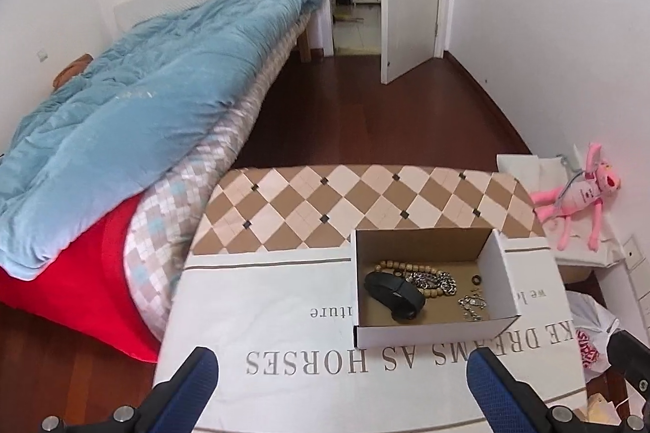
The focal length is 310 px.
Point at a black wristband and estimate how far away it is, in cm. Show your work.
Location: (388, 290)
Edges: (374, 271), (417, 314)
Size in pixels = √((417 − 374)² + (314 − 271)²) = 61 px
Actual size ≈ 7.1 cm
Distance from the camera = focal length × actual size / size in pixels = 310 × 7.1 / 61 = 36.1 cm
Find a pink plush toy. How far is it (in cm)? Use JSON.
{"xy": [595, 182], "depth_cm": 64.8}
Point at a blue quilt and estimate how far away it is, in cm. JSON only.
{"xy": [144, 104], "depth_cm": 42.5}
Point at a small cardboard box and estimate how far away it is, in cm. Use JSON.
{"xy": [466, 253], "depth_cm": 38.8}
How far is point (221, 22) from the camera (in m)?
1.088
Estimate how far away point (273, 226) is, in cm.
45.3
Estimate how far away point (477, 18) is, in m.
1.253
